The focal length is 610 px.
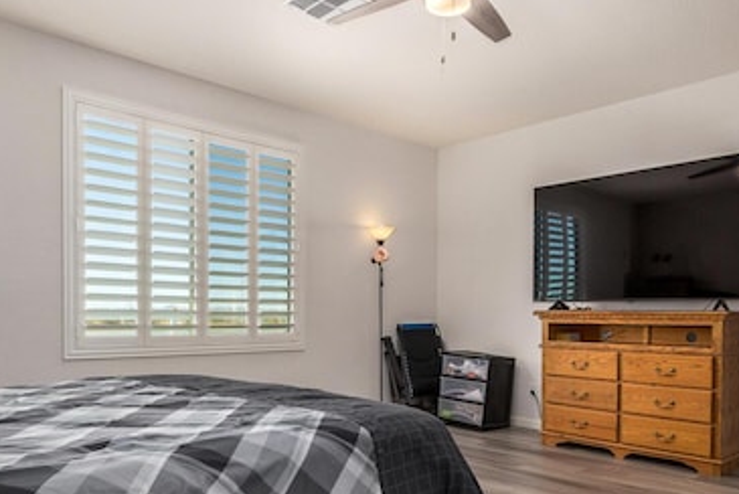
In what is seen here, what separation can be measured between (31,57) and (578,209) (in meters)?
3.68

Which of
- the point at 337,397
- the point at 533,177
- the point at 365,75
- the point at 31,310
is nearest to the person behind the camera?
the point at 337,397

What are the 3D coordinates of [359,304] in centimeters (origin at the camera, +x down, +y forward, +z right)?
(51, 525, -8)

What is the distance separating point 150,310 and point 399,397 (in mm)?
2344

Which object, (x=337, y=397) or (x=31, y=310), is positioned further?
(x=31, y=310)

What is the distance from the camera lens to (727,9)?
10.9 ft

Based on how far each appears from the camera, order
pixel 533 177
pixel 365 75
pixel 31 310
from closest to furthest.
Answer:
pixel 31 310, pixel 365 75, pixel 533 177

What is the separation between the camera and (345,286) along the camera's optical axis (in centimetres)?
517

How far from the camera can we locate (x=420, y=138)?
5.81m

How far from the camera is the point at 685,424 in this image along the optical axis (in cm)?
367

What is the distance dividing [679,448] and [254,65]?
12.1 feet

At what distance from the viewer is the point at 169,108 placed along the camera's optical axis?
13.9 feet

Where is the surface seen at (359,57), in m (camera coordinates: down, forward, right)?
(-1.17, 4.00, -0.06)

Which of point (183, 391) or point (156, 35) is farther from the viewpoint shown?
point (156, 35)

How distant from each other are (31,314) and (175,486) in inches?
108

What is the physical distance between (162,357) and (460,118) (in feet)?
9.92

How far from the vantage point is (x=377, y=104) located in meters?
4.88

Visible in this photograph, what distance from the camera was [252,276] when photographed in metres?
4.55

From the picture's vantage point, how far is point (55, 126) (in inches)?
147

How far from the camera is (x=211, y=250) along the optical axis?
4344 mm

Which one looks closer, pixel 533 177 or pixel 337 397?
pixel 337 397

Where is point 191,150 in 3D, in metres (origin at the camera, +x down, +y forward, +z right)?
(-0.64, 4.33, -1.21)

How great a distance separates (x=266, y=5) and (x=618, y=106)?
2835 millimetres
